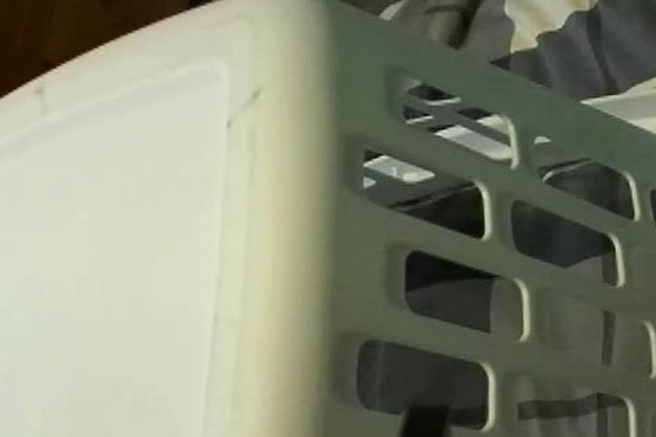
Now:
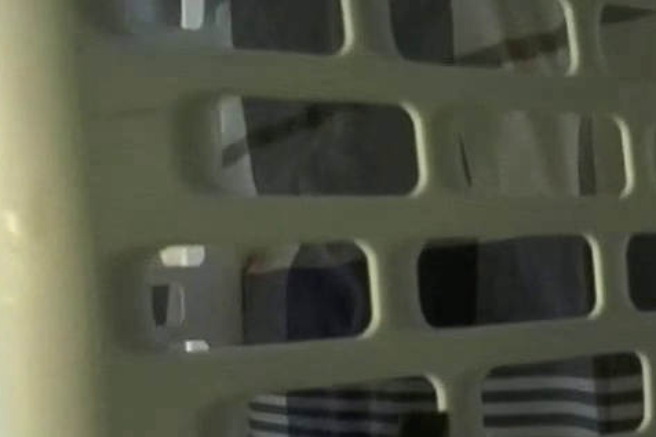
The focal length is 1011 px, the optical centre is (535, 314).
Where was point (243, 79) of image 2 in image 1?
out of view
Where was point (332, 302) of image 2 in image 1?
out of view
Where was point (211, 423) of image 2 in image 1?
out of view
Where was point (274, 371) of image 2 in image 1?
out of view
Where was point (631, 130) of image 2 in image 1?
out of view
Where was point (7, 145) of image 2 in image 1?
out of view
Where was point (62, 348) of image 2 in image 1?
out of view
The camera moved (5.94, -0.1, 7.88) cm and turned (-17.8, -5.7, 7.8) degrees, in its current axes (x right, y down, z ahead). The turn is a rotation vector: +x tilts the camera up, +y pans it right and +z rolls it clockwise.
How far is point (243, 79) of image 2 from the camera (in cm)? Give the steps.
In image 1: out of view, so can't triangulate
Estimated depth ~ 22.3 cm
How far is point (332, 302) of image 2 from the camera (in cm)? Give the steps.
In image 1: out of view, so can't triangulate
Estimated depth ~ 54.4 cm
